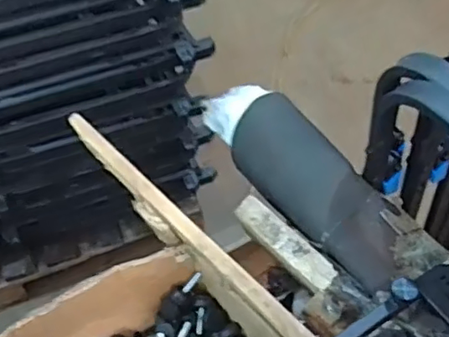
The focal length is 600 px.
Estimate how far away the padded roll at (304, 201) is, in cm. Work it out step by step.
Endpoints: (222, 94), (398, 277)
Actual span ≈ 34.3 cm
Apparent span = sqrt((398 - 222)^2 + (277 - 94)^2) = 254 px
Distance = focal length * actual span / apparent span = 600 * 34.3 / 254 = 81.0 cm
